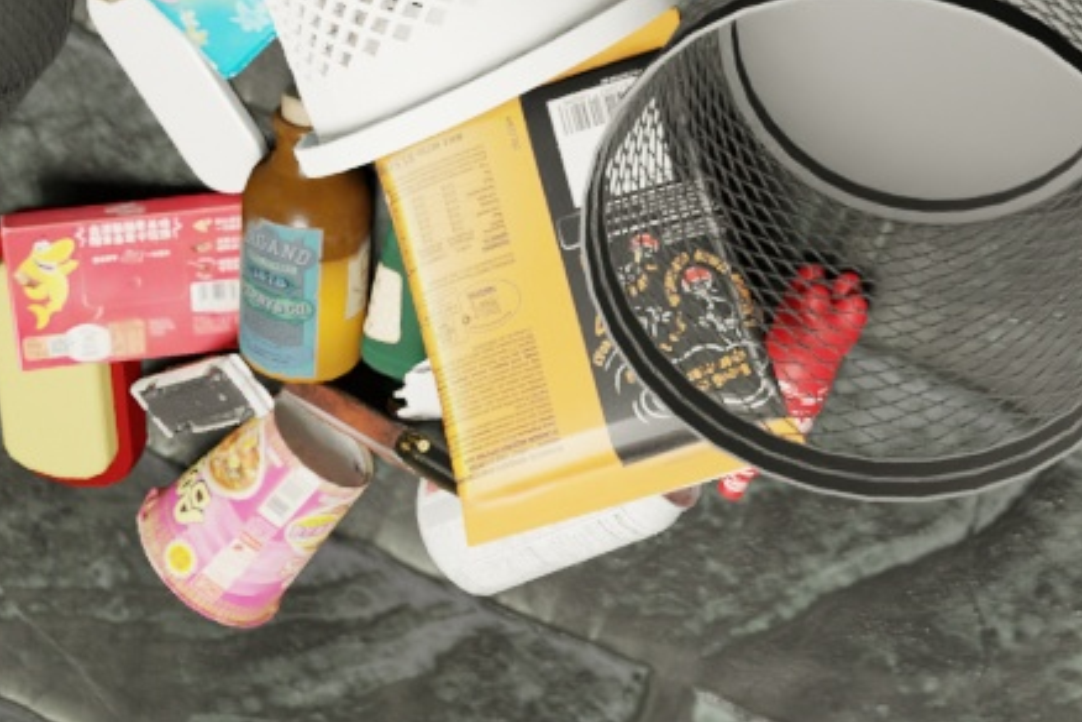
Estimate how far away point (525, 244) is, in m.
1.04
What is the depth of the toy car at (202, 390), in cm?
123.8
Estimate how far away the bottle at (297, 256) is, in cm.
116.5
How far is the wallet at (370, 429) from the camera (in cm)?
117.7
